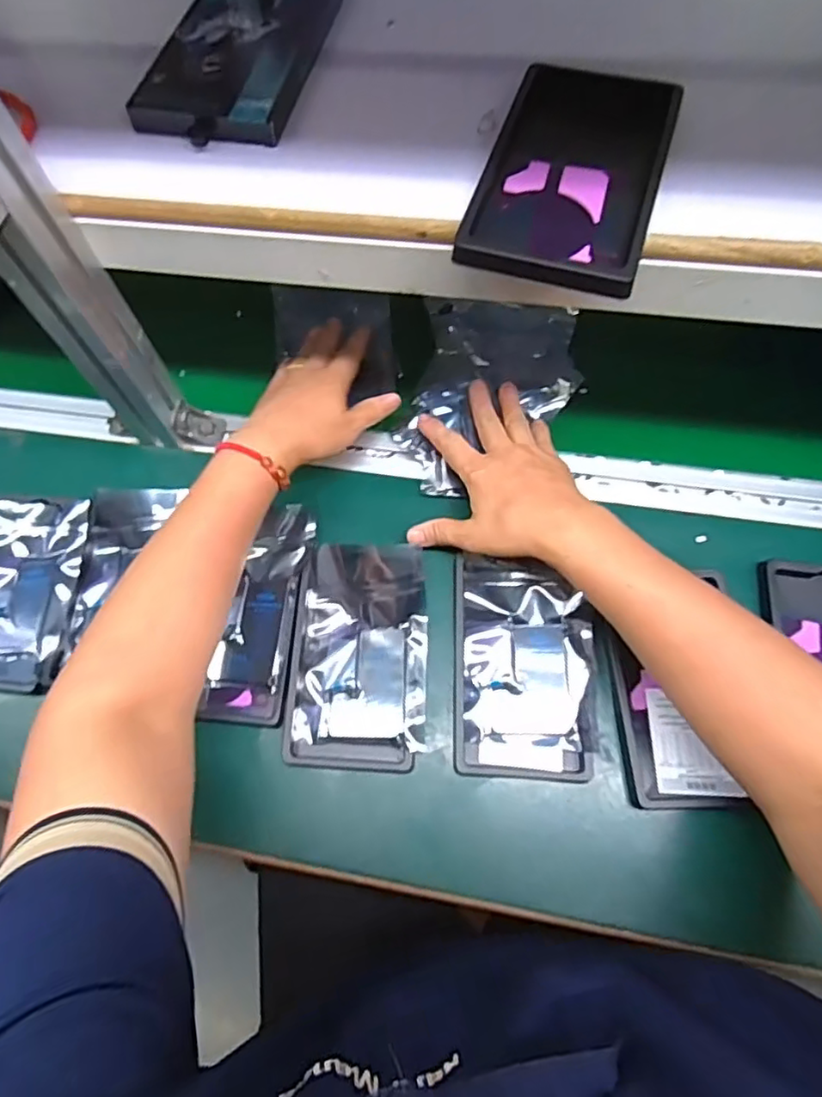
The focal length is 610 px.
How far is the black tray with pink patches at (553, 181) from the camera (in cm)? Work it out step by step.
Edges: (599, 73), (542, 284)
Physical size ≈ 12.1 cm
Size in pixels = sqrt((599 - 542)^2 + (284 - 73)^2) = 219 px
Distance = focal length * physical size / size in pixels = 610 * 12.1 / 219 = 33.7 cm
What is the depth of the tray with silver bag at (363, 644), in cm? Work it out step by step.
Edges: (361, 545), (352, 768)
Physical size ≈ 16.6 cm
Size in pixels = sqrt((361 - 352)^2 + (768 - 545)^2) = 223 px
Distance = focal length * physical size / size in pixels = 610 * 16.6 / 223 = 45.4 cm
